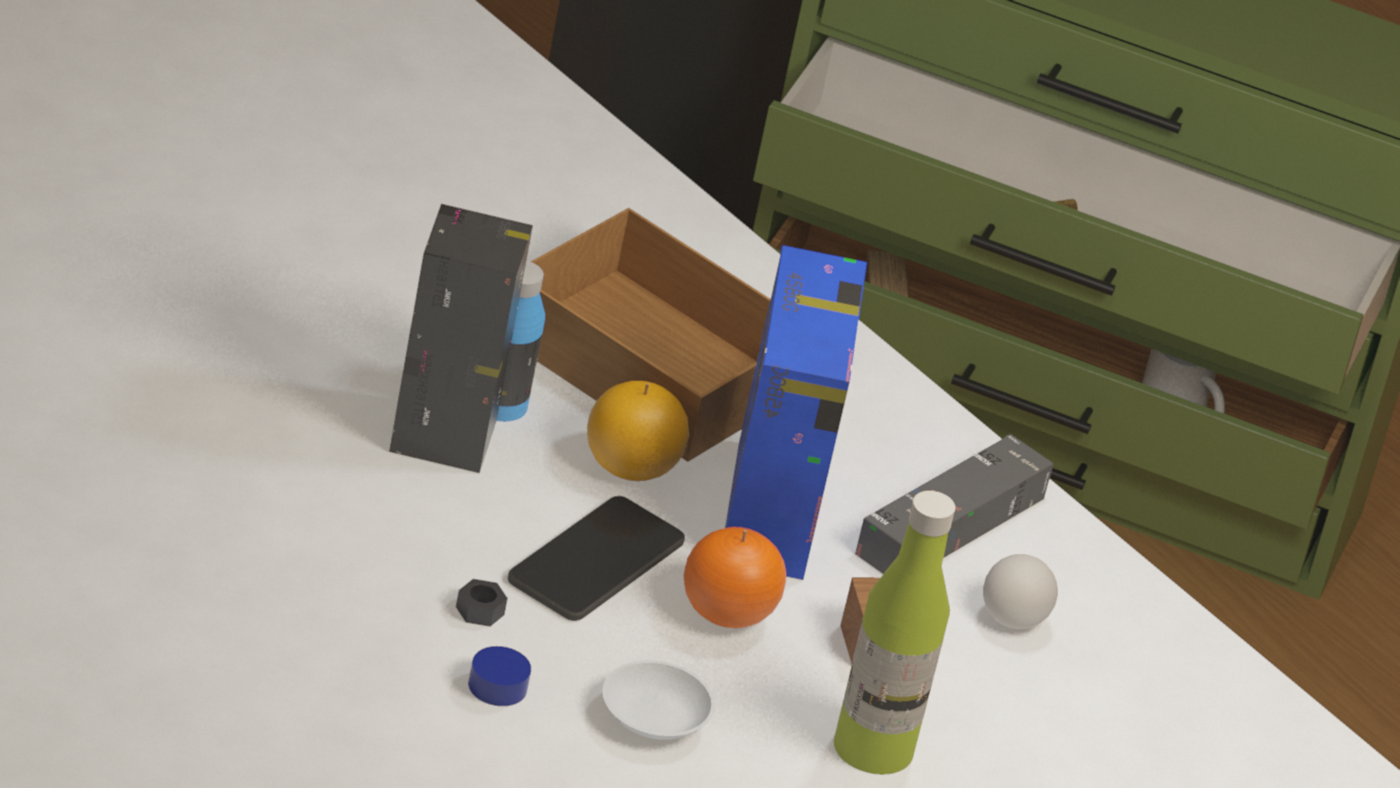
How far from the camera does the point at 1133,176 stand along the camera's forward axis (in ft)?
18.34

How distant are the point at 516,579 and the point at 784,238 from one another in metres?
1.58

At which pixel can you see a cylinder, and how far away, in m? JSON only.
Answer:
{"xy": [499, 676], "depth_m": 4.109}

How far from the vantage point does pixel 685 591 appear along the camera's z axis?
13.838ft

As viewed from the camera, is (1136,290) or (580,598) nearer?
(580,598)

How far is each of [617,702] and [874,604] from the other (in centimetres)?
21.3

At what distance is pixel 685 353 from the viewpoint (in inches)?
176.57

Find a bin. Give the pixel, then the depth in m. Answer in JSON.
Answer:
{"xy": [652, 322], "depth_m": 4.510}

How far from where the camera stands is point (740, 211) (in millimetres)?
6011

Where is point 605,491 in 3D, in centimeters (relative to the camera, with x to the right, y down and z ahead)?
(-7.2, 7.5, 433.4)

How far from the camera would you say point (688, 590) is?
4207 millimetres

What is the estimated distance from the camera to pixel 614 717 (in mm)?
4127

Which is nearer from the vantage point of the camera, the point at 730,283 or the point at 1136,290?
the point at 730,283

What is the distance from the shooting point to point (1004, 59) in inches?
217.92

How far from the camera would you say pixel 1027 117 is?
5.60 m

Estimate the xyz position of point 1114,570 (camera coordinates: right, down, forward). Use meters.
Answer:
(0.319, 0.136, 4.363)

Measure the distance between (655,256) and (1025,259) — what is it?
0.98 m

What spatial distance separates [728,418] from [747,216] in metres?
1.64

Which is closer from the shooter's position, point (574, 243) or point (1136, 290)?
point (574, 243)
